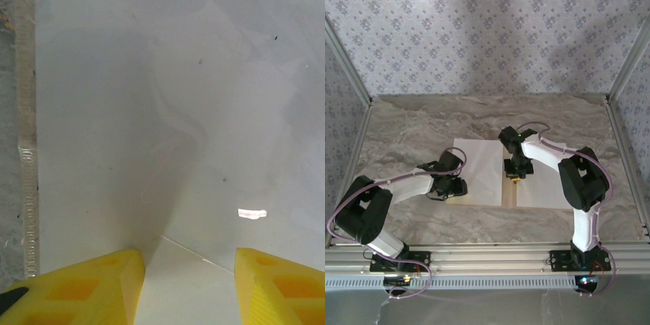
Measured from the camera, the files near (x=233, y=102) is 86 millimeters away.
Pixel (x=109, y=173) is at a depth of 84 millimeters.
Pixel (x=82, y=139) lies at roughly 80 millimeters from the camera.
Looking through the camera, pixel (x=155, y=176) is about 87 millimeters away.
